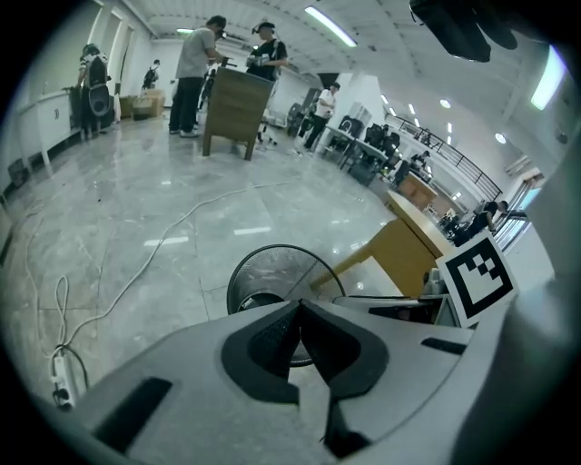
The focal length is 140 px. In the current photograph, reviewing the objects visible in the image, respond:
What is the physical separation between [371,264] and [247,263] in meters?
0.852

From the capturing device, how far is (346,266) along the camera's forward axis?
1.519 ft

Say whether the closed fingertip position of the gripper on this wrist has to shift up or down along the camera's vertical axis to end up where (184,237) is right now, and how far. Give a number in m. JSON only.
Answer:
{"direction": "up", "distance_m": 0.041}

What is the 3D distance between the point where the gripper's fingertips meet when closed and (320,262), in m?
0.220

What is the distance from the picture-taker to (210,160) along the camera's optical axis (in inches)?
38.37

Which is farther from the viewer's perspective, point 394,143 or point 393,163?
point 393,163

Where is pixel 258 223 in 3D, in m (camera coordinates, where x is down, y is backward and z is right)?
(-0.055, -0.698, -0.196)

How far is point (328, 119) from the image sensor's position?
7.411ft

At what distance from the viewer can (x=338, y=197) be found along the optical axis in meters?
1.468

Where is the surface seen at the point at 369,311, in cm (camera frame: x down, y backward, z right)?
(8.6, -13.3, 8.3)

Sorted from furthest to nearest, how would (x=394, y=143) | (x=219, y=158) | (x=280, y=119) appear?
(x=394, y=143) → (x=280, y=119) → (x=219, y=158)

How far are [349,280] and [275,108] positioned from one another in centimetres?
268.5

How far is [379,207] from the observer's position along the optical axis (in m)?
1.991

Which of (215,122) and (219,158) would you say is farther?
(219,158)

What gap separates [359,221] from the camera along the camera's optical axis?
1.265 metres

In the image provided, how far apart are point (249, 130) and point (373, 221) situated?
1.560m

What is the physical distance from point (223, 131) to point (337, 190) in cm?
137.6

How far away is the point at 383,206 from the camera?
221.9cm

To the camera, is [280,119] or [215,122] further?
[280,119]

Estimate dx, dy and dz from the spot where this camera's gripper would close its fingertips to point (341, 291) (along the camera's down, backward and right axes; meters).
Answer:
(0.075, -0.176, 0.094)

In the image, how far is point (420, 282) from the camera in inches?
9.30

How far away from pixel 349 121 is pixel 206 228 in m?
3.983

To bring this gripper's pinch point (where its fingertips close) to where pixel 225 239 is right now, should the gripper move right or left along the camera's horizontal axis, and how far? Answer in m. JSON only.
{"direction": "left", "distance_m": 0.312}

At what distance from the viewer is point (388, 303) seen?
0.119m

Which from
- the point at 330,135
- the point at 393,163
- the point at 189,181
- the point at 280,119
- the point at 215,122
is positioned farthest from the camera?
the point at 330,135

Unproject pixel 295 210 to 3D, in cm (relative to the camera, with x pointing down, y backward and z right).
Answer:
(-16.5, -92.8, -0.4)

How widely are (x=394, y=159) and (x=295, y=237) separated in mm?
3675
